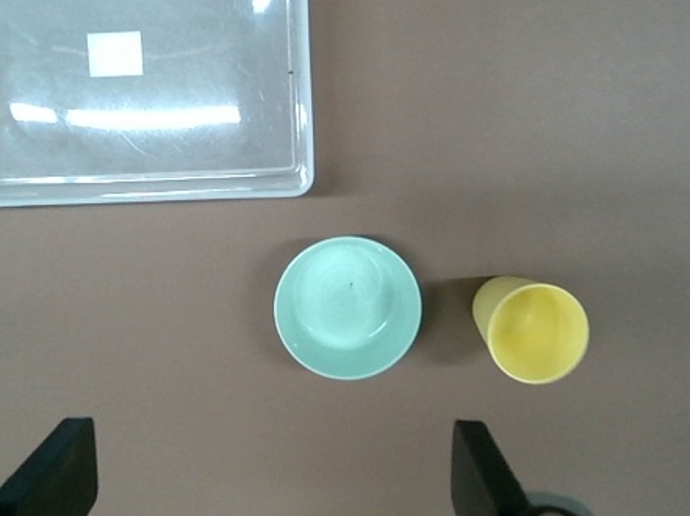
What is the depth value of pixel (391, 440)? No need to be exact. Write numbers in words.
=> Twenty-two inches.
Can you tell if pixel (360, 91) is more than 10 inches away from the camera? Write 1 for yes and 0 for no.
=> 1
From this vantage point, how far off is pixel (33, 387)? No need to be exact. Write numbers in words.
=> Twenty-one inches.
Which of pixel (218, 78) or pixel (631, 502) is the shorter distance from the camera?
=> Pixel (218, 78).
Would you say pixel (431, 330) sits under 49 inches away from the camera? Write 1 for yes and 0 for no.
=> 1
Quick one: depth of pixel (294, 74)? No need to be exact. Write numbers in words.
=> Twenty inches.
